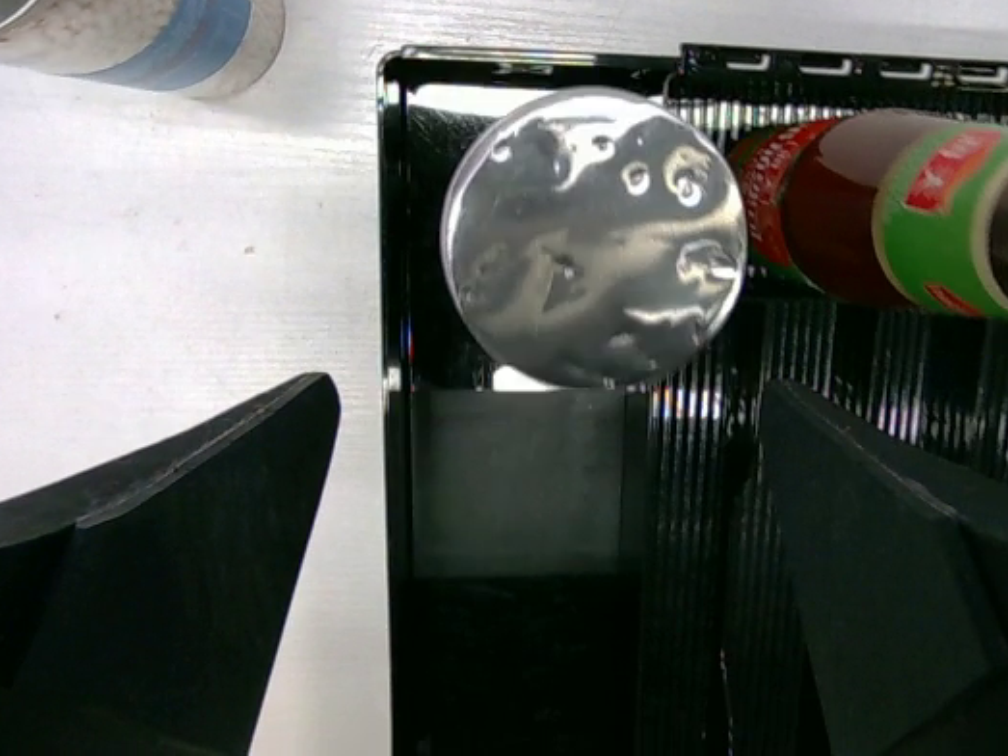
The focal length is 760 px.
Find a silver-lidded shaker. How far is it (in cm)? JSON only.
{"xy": [596, 234], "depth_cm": 13.9}
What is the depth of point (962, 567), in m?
0.074
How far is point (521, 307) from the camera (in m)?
0.141
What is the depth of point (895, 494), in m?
0.089
